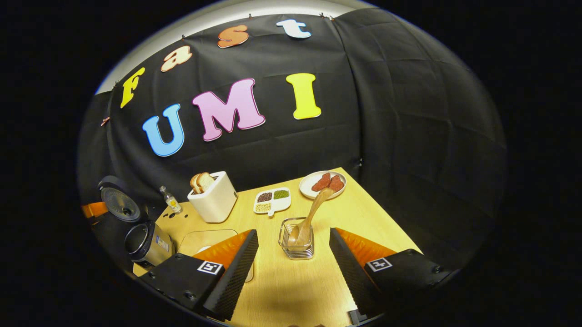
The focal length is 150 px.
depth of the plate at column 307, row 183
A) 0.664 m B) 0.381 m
A
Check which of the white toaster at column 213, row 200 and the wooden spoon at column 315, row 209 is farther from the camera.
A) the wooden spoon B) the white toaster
B
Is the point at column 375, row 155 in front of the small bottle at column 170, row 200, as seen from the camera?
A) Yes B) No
B
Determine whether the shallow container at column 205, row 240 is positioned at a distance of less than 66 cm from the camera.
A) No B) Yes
B
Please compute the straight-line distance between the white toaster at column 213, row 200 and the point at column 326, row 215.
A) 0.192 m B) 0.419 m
B
